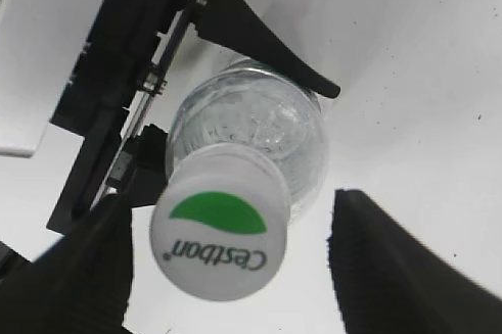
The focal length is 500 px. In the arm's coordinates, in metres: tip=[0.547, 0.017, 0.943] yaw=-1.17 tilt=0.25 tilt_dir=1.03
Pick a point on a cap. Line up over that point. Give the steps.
Cap: pixel (220, 224)
Where the gripper would land: (232, 228)
Offset right in the image: about -0.001 m
Offset up in the image: about 0.007 m
Image right, in the arm's axes = (cos(yaw), sin(yaw)) = (cos(-1.17), sin(-1.17)) = (0.390, -0.921)
Image up, in the arm's axes = (-sin(yaw), cos(yaw)) = (0.921, 0.390)
Move = offset right * image right + offset up * image up = -0.001 * (0.390, -0.921) + 0.007 * (0.921, 0.390) = (0.006, 0.004) m
Target = tip + move = (0.547, 0.017) + (0.006, 0.004) = (0.553, 0.021) m
Distance to move = sqrt(0.006^2 + 0.004^2) = 0.007 m
Lined up already (within 0.02 m)? 0.007 < 0.02, so yes
